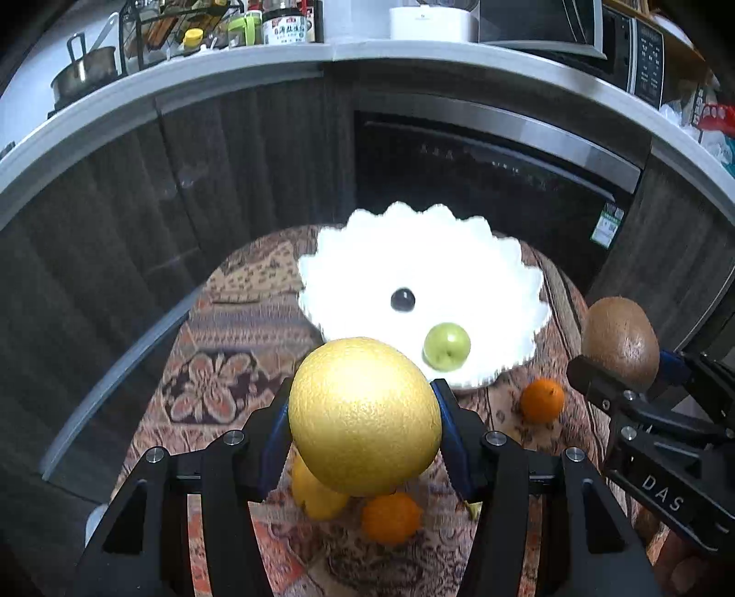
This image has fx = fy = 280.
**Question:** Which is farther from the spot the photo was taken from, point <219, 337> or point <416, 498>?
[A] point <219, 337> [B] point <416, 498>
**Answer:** A

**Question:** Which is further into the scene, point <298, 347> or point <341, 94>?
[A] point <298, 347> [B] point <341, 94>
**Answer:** B

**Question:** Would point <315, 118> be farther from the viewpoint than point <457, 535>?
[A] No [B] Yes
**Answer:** B

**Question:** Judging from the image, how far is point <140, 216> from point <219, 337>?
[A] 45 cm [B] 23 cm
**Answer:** B

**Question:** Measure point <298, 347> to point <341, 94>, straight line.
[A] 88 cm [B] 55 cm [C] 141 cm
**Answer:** B

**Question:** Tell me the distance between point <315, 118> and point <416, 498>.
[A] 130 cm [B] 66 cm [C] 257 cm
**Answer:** B

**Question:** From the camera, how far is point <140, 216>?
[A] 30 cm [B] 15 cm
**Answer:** A

